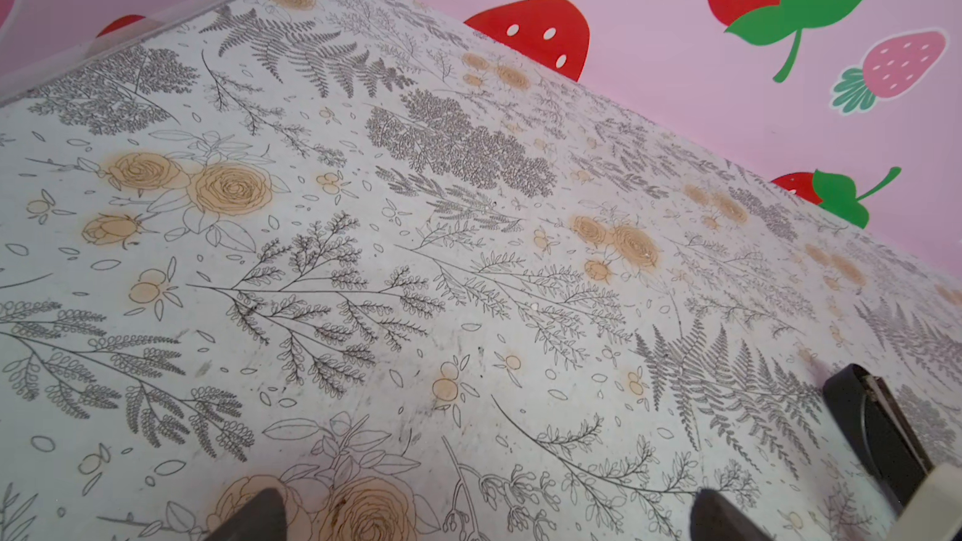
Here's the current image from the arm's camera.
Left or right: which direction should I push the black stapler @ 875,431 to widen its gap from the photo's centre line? right
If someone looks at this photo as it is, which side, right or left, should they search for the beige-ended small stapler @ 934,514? right
